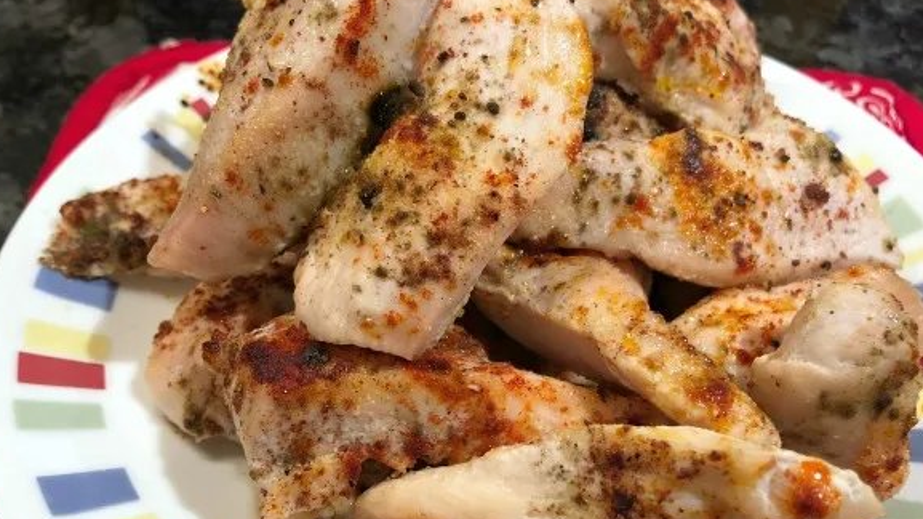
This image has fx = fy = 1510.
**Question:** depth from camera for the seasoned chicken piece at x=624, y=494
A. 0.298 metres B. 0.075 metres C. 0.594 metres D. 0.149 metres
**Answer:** A. 0.298 metres

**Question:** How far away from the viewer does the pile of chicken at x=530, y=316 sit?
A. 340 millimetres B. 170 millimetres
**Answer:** A. 340 millimetres

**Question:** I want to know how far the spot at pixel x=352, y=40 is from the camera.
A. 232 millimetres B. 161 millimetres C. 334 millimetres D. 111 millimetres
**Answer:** C. 334 millimetres

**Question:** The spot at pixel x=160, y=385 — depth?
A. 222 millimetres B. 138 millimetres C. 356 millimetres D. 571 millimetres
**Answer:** C. 356 millimetres

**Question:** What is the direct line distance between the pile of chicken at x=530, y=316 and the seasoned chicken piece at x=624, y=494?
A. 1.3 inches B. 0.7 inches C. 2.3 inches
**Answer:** C. 2.3 inches

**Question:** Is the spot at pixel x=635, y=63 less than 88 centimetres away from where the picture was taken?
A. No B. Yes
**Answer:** B. Yes

